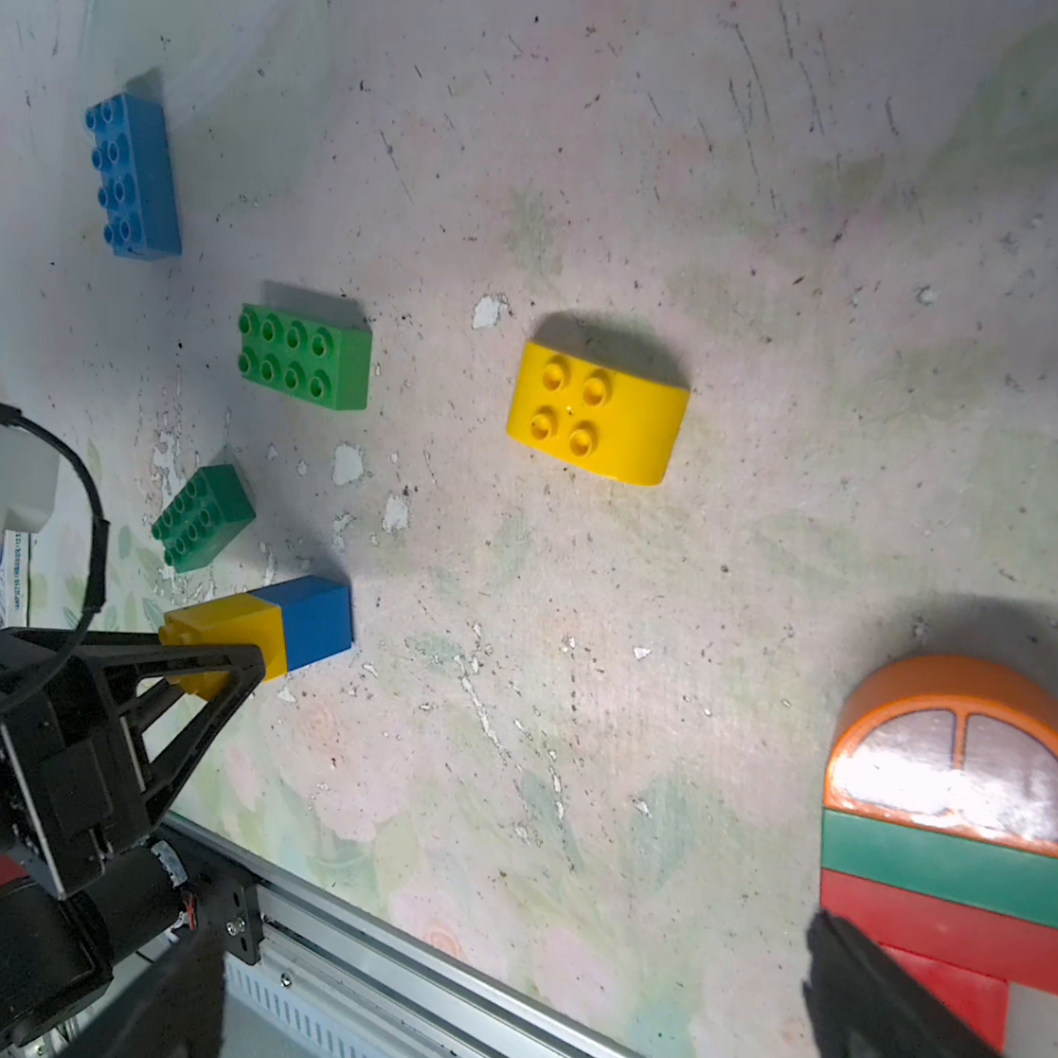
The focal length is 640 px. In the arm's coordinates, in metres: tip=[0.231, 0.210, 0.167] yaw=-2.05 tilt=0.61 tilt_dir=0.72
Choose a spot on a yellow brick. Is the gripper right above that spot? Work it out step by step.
Yellow brick: at (596, 417)
Going straight down, the gripper lands at: (754, 640)
Offset right in the picture ≈ -0.053 m
Offset up in the picture ≈ 0.071 m
Picture right, in the arm's axes = (cos(yaw), sin(yaw)) = (cos(-2.05), sin(-2.05)) = (-0.461, -0.887)
Picture up, in the arm's axes = (-sin(yaw), cos(yaw)) = (0.887, -0.461)
Move = offset right × picture right + offset up × picture up = -0.053 × (-0.461, -0.887) + 0.071 × (0.887, -0.461) = (0.087, 0.014) m
Goal = tip + move = (0.231, 0.210) + (0.087, 0.014) = (0.318, 0.224) m
Distance to move = √(0.087² + 0.014²) = 0.088 m
Lined up (within 0.02 m)? 0.088 ≥ 0.02, so no
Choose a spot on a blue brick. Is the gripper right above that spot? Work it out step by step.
Blue brick: at (128, 133)
Going straight down, the gripper lands at: (754, 640)
Offset right in the picture ≈ -0.308 m
Offset up in the picture ≈ 0.195 m
Picture right, in the arm's axes = (cos(yaw), sin(yaw)) = (cos(-2.05), sin(-2.05)) = (-0.461, -0.887)
Picture up, in the arm's axes = (-sin(yaw), cos(yaw)) = (0.887, -0.461)
Move = offset right × picture right + offset up × picture up = -0.308 × (-0.461, -0.887) + 0.195 × (0.887, -0.461) = (0.315, 0.183) m
Goal = tip + move = (0.231, 0.210) + (0.315, 0.183) = (0.546, 0.393) m
Distance to move = √(0.315² + 0.183²) = 0.364 m
Lined up (within 0.02 m)? 0.364 ≥ 0.02, so no
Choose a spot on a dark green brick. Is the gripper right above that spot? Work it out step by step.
Dark green brick: at (210, 511)
Going straight down, the gripper lands at: (754, 640)
Offset right in the picture ≈ -0.275 m
Offset up in the picture ≈ 0.023 m
Picture right, in the arm's axes = (cos(yaw), sin(yaw)) = (cos(-2.05), sin(-2.05)) = (-0.461, -0.887)
Picture up, in the arm's axes = (-sin(yaw), cos(yaw)) = (0.887, -0.461)
Move = offset right × picture right + offset up × picture up = -0.275 × (-0.461, -0.887) + 0.023 × (0.887, -0.461) = (0.147, 0.233) m
Goal = tip + move = (0.231, 0.210) + (0.147, 0.233) = (0.378, 0.443) m
Distance to move = √(0.147² + 0.233²) = 0.275 m
Lined up (within 0.02 m)? 0.275 ≥ 0.02, so no
